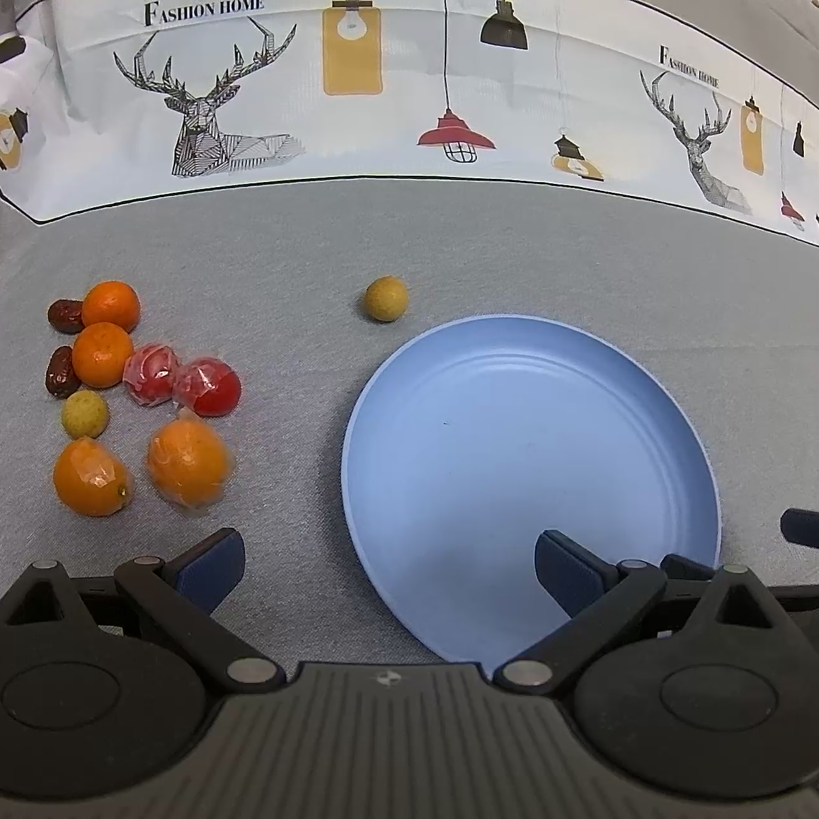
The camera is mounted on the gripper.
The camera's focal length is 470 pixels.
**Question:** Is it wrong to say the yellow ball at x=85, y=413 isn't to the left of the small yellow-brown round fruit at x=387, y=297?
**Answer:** yes

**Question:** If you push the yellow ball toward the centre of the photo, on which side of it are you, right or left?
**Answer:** left

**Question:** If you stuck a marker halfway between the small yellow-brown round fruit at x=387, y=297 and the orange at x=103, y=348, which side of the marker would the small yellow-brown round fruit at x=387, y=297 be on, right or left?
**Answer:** right

